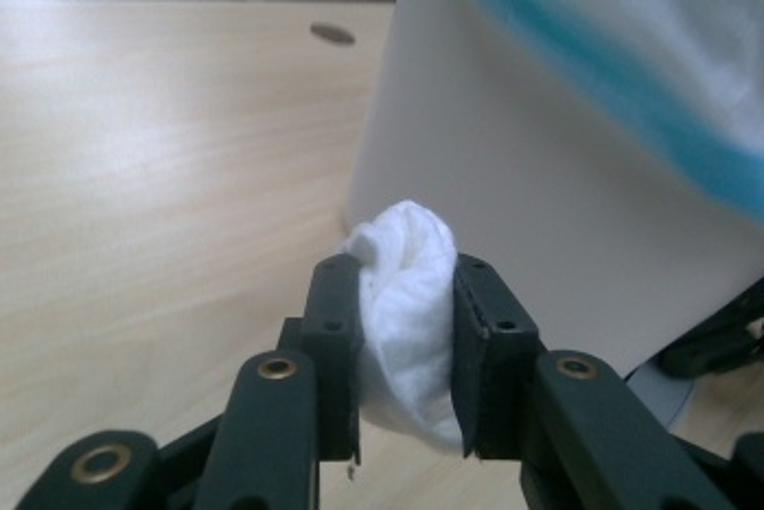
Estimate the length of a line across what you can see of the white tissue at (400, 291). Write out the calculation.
Actual size ≈ 5.2 cm
Edge pixels: (399, 204), (404, 432)
Size in pixels = √((404 − 399)² + (432 − 204)²) = 228 px
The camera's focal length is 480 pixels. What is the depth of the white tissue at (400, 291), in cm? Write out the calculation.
Distance = focal length × actual size ÷ size in pixels = 480 × 5.2 ÷ 228 = 10.9 cm
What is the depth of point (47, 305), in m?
0.198
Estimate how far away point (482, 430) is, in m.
0.080
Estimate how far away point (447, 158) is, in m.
0.201
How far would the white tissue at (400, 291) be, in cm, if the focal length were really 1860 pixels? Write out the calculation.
Distance = focal length × actual size ÷ size in pixels = 1860 × 5.2 ÷ 228 = 42.4 cm
